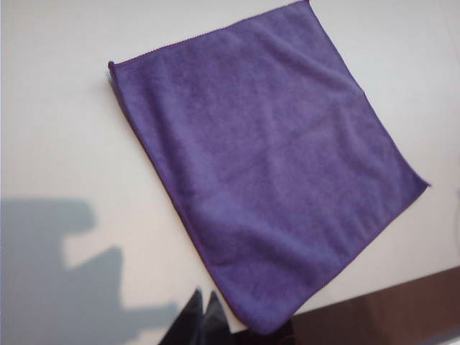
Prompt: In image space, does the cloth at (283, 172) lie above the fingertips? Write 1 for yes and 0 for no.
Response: 1

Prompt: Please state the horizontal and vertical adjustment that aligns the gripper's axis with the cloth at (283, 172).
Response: right 2.4 inches, then down 3.8 inches

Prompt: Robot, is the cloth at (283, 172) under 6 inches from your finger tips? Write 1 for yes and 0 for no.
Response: 0

